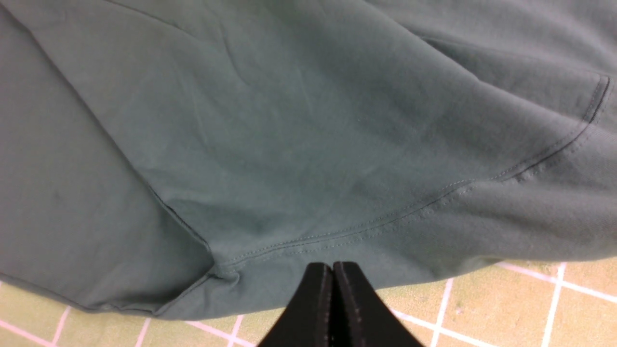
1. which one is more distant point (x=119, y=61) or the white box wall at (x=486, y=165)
No white box wall in view.
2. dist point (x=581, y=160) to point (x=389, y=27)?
About 4.9 inches.
